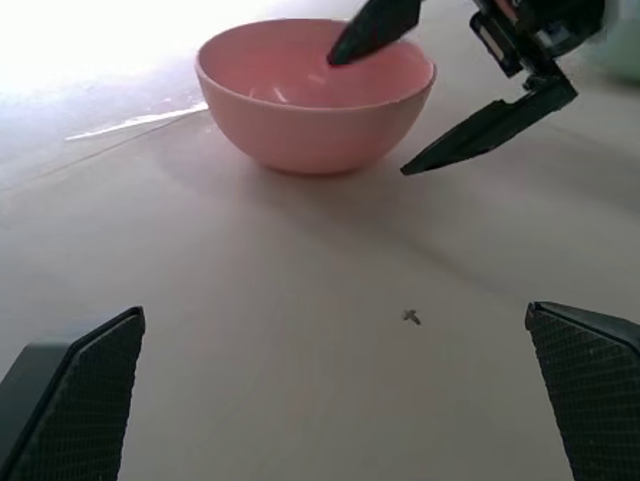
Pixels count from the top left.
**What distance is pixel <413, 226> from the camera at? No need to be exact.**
28cm

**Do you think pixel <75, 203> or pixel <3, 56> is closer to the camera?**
Pixel <75, 203>

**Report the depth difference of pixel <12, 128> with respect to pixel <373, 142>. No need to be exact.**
6cm

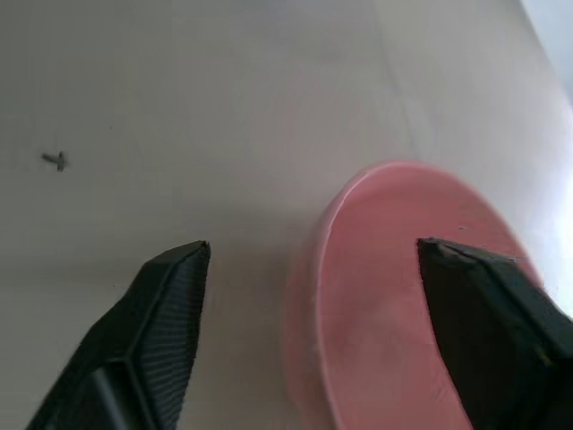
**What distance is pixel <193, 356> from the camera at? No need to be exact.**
8cm

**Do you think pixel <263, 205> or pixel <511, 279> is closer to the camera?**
Pixel <511, 279>

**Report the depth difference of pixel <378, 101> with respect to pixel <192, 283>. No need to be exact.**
17cm

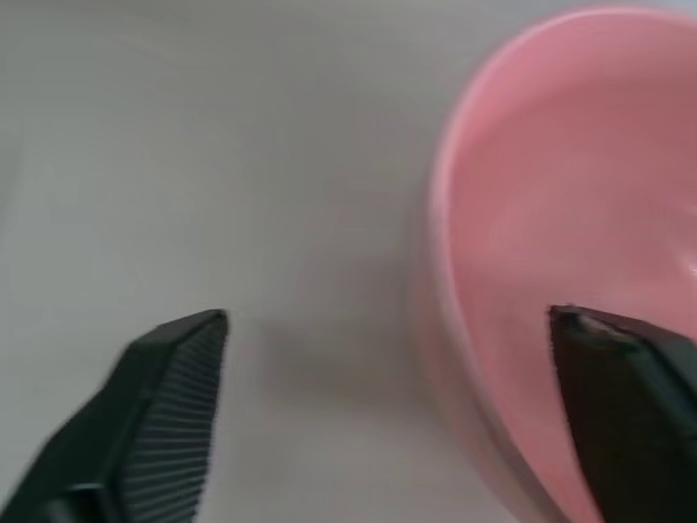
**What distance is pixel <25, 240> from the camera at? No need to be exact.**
12cm

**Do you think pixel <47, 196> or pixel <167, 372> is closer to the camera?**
Pixel <167, 372>

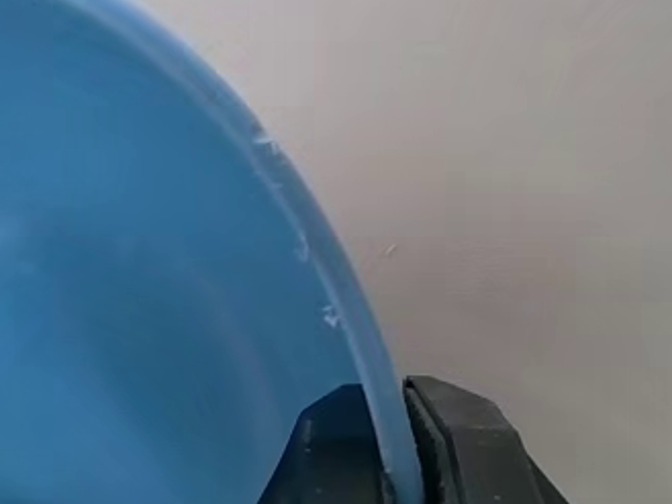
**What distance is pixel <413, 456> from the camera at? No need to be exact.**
7cm

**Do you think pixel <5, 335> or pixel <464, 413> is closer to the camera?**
Pixel <464, 413>

